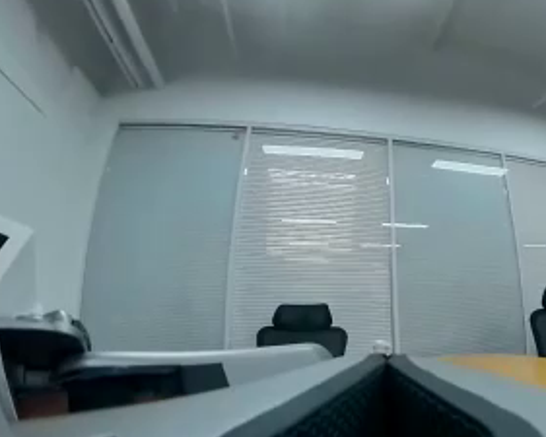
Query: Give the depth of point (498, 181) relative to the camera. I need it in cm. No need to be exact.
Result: Approximately 191 cm.
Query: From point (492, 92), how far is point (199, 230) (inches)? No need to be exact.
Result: About 114 in.
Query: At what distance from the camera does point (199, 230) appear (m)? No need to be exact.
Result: About 2.10 m.
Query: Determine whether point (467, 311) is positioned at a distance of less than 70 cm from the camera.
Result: No
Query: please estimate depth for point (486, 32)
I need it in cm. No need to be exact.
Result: That's 197 cm.
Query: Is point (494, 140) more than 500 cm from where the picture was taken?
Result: No
